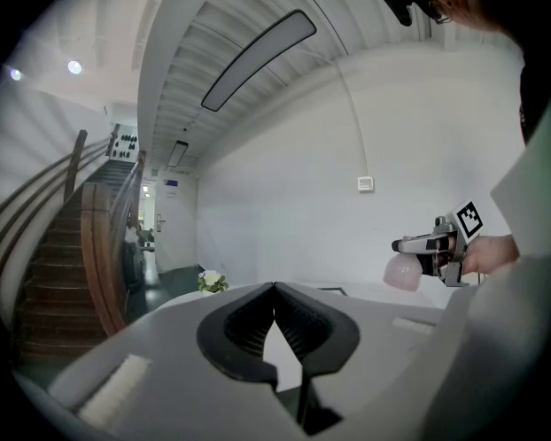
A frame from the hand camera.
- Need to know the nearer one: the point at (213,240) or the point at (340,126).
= point at (340,126)
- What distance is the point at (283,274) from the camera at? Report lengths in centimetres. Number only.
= 110.3
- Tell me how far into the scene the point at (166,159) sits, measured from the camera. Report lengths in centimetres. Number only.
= 264.6
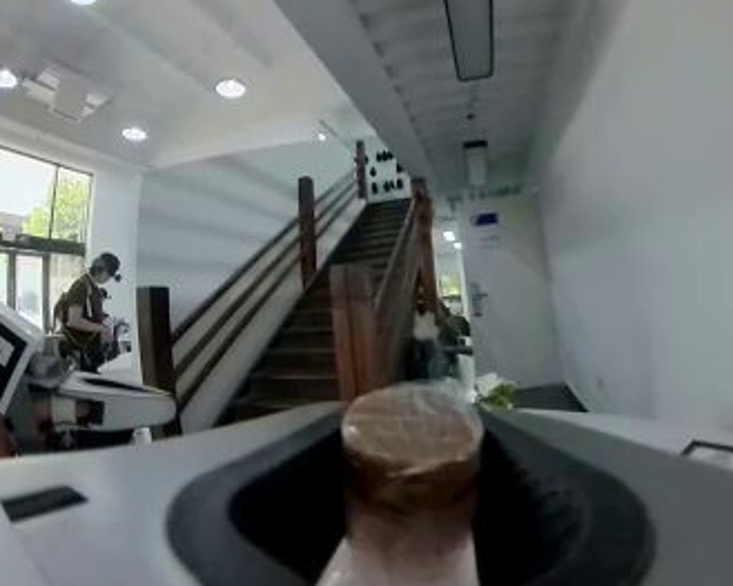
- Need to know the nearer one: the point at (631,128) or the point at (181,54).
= point at (631,128)
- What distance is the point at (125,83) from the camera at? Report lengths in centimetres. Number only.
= 464.1
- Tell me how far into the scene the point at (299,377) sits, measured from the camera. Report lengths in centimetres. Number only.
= 259.4
